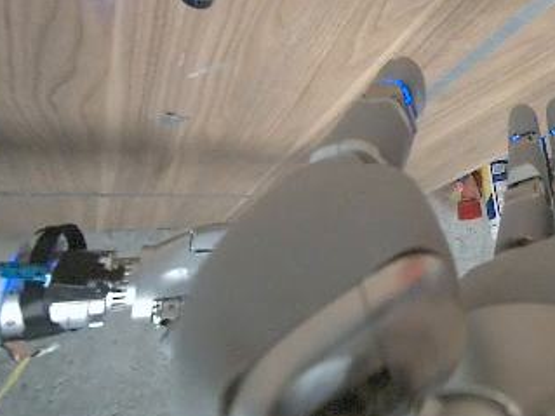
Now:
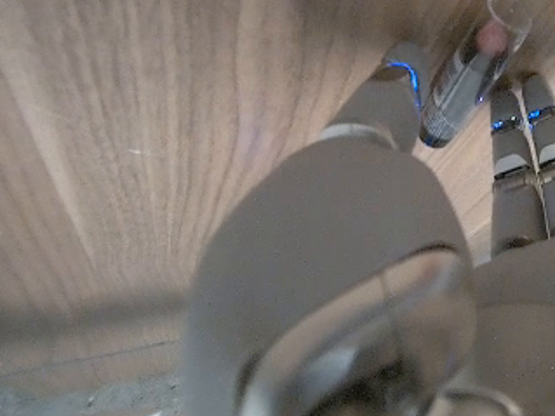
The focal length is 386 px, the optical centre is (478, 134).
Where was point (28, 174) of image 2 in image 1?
out of view
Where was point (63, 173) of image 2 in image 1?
out of view
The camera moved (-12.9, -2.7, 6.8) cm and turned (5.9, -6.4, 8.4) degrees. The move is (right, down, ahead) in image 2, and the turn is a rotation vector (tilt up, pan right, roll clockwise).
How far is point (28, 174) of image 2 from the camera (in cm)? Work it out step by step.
Same point in image 1: out of view, so can't triangulate
Depth: about 15.4 cm
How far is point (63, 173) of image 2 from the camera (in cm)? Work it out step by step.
Same point in image 1: out of view, so can't triangulate
Depth: about 15.8 cm
